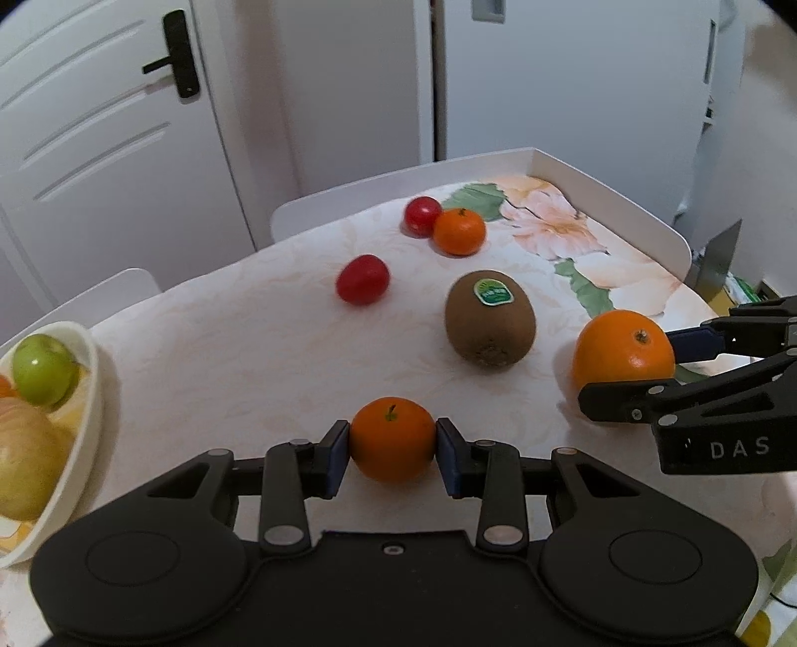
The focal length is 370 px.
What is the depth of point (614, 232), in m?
0.28
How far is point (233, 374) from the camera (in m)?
0.21
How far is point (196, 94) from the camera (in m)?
0.74
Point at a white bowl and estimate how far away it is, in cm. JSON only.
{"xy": [92, 421], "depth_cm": 15.6}
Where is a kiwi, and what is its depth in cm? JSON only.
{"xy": [491, 324], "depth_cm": 17.8}
